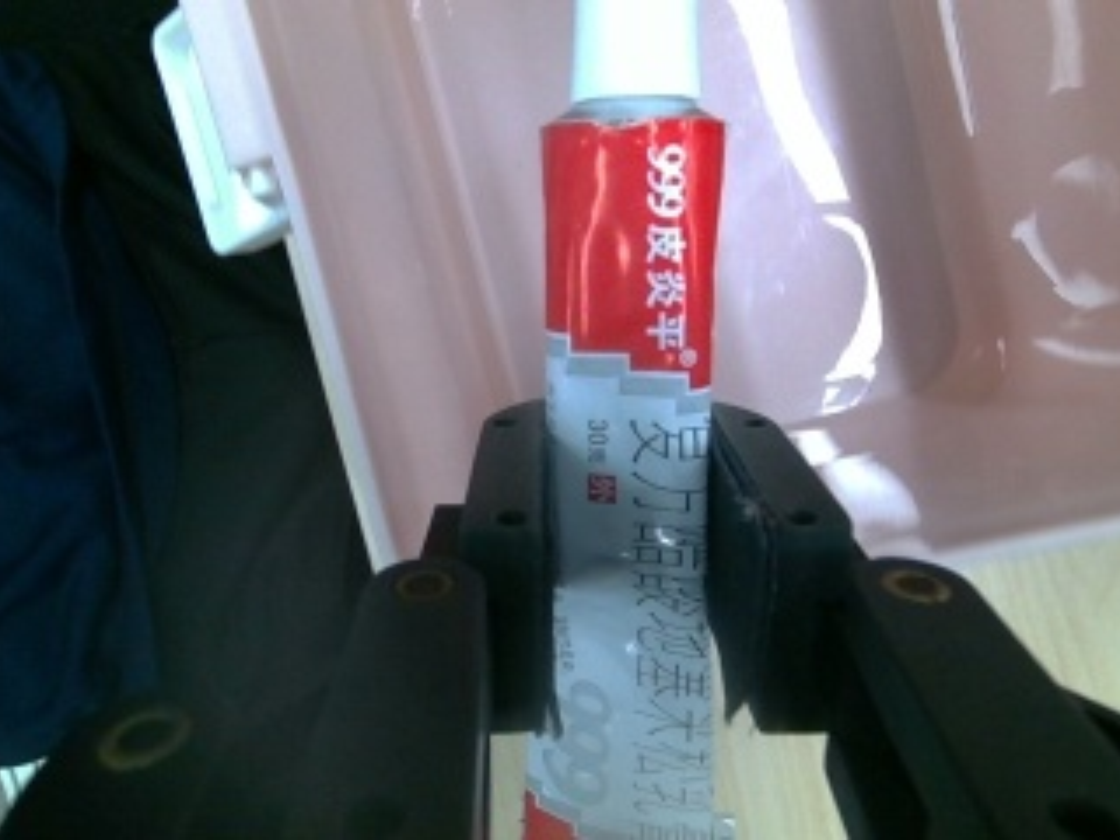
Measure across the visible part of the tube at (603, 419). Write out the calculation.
Real size ≈ 2.0 cm
Edge pixels: (546, 418), (707, 421)
Apparent size = √((707 − 546)² + (421 − 418)²) = 161 px
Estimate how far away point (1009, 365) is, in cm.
23.7
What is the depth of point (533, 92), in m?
0.239
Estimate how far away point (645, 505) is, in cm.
9.4
